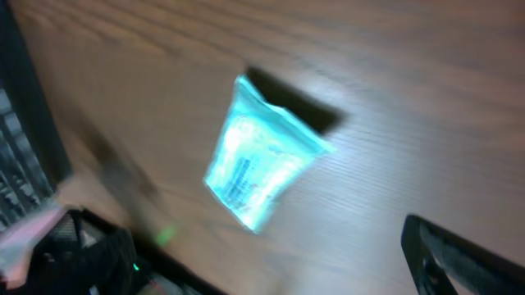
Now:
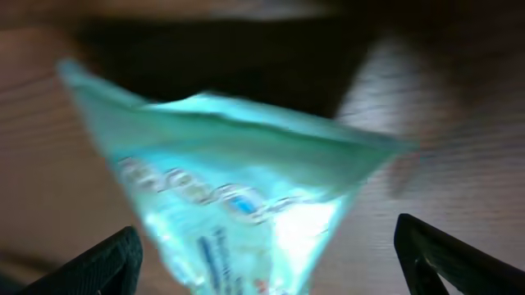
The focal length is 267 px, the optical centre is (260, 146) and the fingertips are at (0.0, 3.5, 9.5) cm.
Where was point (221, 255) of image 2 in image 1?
[243, 168]
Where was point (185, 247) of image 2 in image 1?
[231, 162]
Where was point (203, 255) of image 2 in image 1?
[235, 167]
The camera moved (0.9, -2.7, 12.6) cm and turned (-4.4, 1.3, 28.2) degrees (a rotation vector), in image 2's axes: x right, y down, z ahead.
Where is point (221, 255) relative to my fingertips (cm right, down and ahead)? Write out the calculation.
Same point in image 1: (243, 168)
Lens distortion: small
With the camera's turn undone = (243, 168) rotated by (4.4, -1.3, -28.2) degrees = (245, 155)
Disparity in y = 155 − 255 = -100 px
Pixels from centre = 155 − 146 = 9 px
Depth = (focal length × move down − pixels from centre × move ahead) / disparity = (267 × (-2.7) − 9 × 12.6) / (-100) = (-720.9 − 113.4) / (-100) = -834.3 / (-100) = 8.3 cm
Right of the camera = (x − centre x) × depth / focal length = (221 − 260) × 8.3 / 267 = -1.2 cm
Down from the camera = (y − centre y) × depth / focal length = (255 − 146) × 8.3 / 267 = 3.4 cm
Offset = (right, down, depth) − fingertips = (-1.2, 3.4, 8.3) − (0.0, 3.5, 9.5) = (-1.2, -0.1, -1.2) cm
Is that point where the fingertips would close? yes
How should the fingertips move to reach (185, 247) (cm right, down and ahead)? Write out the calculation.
Same point in image 1: (231, 162)
Lens distortion: small
With the camera's turn undone = (231, 162) rotated by (4.4, -1.3, -28.2) degrees = (231, 156)
Disparity in y = 156 − 247 = -91 px
Pixels from centre = 156 − 146 = 10 px
Depth = (focal length × move down − pixels from centre × move ahead) / disparity = (267 × (-2.7) − 10 × 12.6) / (-91) = (-720.9 − 126) / (-91) = -846.9 / (-91) = 9.3 cm
Right of the camera = (x − centre x) × depth / focal length = (185 − 260) × 9.3 / 267 = -2.6 cm
Down from the camera = (y − centre y) × depth / focal length = (247 − 146) × 9.3 / 267 = 3.5 cm
Offset = (right, down, depth) − fingertips = (-2.6, 3.5, 9.3) − (0.0, 3.5, 9.5) = (-2.6, 0.0, -0.2) cm
Is that point where the fingertips would close? maybe
